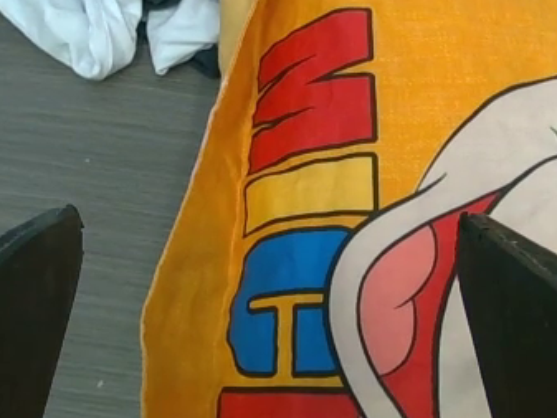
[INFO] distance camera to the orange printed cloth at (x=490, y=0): 30.6cm.
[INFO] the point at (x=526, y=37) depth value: 29.5cm.
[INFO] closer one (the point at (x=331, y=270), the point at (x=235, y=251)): The point at (x=331, y=270).
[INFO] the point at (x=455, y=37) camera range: 29.3cm.
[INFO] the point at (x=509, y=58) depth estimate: 28.8cm.
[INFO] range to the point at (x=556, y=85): 28.2cm.
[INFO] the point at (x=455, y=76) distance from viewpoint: 28.3cm.
